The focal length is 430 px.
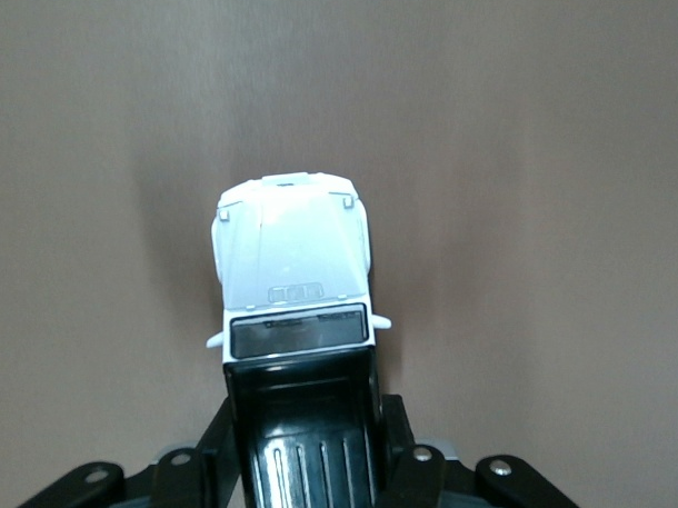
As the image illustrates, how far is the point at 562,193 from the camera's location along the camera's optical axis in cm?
17.2

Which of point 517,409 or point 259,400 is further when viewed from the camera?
point 517,409

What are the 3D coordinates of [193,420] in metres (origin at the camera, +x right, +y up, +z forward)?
(-0.058, -0.067, 0.173)

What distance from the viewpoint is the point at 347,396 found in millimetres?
128

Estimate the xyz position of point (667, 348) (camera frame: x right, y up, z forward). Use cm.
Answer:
(14.2, -4.1, 18.4)

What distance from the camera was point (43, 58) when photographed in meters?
0.151

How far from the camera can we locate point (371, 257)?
169 mm

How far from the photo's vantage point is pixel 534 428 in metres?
0.184

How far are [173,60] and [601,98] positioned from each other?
163 mm

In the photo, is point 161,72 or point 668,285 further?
point 668,285

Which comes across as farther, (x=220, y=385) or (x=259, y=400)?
(x=220, y=385)

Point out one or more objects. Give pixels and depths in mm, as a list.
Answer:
- jeep (292, 276): 136 mm

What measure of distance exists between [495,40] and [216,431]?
0.170 m

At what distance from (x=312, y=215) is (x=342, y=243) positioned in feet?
0.044

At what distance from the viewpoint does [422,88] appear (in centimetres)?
16.2

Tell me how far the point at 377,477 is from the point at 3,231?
0.157 m

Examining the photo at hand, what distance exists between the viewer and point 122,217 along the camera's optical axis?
16.0 cm

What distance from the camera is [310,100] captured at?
159 millimetres
